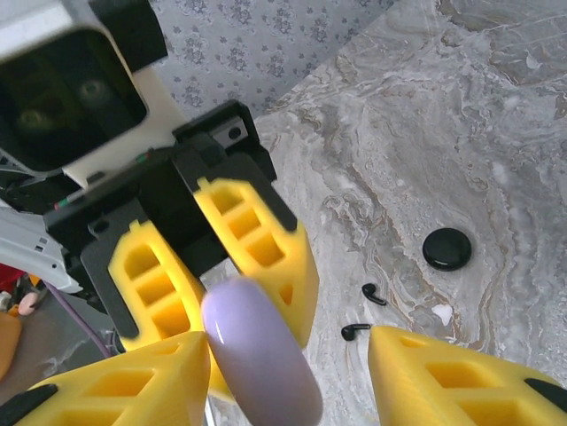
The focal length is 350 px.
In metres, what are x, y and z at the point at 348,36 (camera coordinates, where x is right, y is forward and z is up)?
(0.138, 0.747, 0.381)

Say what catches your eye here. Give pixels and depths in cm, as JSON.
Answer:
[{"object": "black round case", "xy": [446, 248], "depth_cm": 36.7}]

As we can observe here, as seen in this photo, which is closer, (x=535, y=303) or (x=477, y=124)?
(x=535, y=303)

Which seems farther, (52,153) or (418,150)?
(418,150)

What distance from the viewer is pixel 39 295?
74.8cm

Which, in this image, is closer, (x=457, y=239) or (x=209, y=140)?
(x=209, y=140)

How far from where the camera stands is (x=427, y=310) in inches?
14.27

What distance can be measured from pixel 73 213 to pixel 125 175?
2.3 centimetres

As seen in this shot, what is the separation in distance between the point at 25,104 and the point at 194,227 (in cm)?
7.4

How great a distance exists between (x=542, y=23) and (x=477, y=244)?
0.35m

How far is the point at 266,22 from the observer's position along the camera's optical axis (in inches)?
26.09

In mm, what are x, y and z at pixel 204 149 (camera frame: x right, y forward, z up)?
(-32, 135, 24)

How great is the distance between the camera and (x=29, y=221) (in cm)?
38.7

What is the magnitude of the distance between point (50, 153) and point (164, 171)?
0.04 meters

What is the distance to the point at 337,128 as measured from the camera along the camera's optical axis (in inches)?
22.76

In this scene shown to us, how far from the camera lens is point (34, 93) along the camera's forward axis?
0.10m

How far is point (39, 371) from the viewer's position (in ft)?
2.04

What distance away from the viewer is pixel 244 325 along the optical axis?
0.265 feet
